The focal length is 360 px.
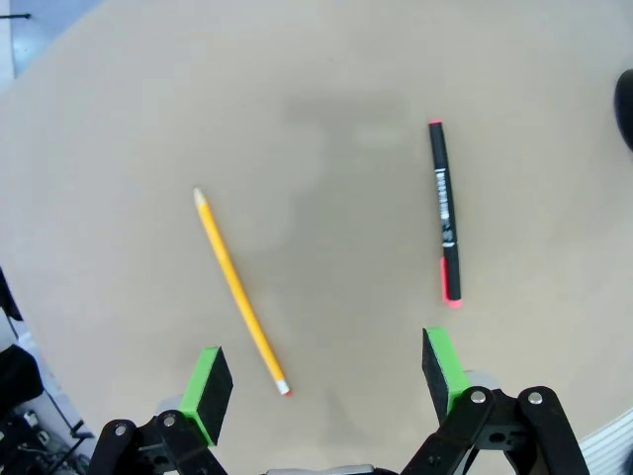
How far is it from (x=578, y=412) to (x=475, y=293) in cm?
20.5

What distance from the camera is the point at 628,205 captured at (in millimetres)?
227

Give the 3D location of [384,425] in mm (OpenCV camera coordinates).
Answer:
(59, 162, 290)

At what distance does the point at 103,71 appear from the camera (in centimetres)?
24.4

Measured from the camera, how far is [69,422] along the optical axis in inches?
58.58

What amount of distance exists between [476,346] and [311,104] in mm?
228

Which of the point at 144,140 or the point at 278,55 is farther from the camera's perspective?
the point at 144,140

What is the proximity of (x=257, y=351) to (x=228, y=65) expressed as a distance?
0.226m

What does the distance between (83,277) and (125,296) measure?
5.1cm

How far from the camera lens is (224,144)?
25.0cm

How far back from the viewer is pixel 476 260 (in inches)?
9.91

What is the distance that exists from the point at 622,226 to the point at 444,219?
0.178 m

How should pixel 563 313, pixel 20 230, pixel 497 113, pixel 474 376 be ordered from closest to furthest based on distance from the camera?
pixel 474 376 < pixel 497 113 < pixel 563 313 < pixel 20 230

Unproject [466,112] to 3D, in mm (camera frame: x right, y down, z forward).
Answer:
(105, -94, 229)

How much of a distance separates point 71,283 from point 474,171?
366mm

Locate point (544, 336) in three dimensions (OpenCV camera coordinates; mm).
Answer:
(195, 80, 260)

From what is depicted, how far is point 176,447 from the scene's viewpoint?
8.3 centimetres

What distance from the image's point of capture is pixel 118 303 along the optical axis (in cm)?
28.7

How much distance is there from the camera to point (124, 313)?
0.289 m

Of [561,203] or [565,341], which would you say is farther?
[565,341]

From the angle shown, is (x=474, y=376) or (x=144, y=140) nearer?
(x=474, y=376)

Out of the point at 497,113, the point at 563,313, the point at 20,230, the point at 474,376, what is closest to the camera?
the point at 474,376

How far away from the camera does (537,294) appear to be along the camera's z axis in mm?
253
